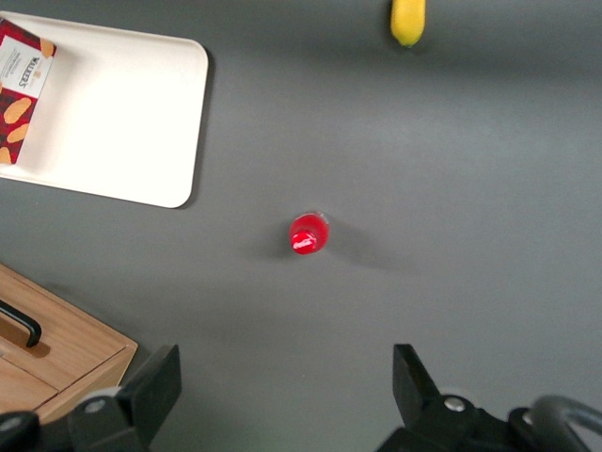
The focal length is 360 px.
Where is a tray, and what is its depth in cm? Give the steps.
Position in the image: (114, 132)
Edge pixels: (82, 191), (107, 27)
Size in the image = √((107 - 82)² + (191 - 27)²) = 166 px
True size ≈ 27.0 cm
Distance from the camera = focal length · true size / size in the image = 360 · 27.0 / 166 = 58.6 cm
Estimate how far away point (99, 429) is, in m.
0.09
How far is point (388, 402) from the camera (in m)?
0.60
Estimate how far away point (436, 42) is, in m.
0.55
